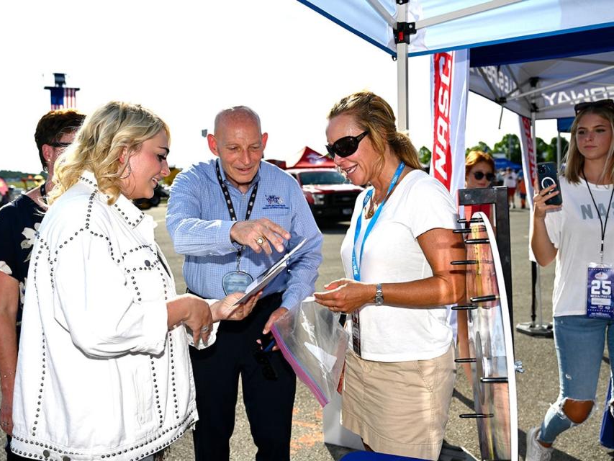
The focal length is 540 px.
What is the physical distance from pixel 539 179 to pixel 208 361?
1.76 meters

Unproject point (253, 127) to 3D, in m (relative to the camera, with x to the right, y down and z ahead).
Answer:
(-0.24, -0.46, 2.45)

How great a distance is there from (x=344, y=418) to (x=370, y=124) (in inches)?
47.9

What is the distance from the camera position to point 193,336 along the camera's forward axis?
1.78 metres

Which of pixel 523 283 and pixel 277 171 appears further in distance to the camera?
pixel 523 283

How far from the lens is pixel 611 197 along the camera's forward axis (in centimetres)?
274

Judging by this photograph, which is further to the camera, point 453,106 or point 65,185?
point 453,106

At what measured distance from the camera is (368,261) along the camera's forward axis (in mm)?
2042

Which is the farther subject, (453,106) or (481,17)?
(453,106)

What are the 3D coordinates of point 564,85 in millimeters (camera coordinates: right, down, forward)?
(2711, -1526, 5693)

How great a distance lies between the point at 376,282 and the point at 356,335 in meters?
0.27

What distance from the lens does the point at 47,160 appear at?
2224 mm

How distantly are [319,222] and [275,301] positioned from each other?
1481 centimetres

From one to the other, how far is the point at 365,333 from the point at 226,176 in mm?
1018

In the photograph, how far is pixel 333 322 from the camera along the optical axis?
84.9 inches

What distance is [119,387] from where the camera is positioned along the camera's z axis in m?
1.53

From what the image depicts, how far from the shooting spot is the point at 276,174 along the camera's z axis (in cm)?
269

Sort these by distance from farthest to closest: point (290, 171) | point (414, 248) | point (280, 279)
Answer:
1. point (290, 171)
2. point (280, 279)
3. point (414, 248)

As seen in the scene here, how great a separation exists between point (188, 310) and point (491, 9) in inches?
103

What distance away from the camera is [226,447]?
2629 mm

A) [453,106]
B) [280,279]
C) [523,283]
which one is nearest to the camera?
[280,279]

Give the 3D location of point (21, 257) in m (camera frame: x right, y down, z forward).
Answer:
(-1.06, 0.10, 2.04)

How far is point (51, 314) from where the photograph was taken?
4.89 ft
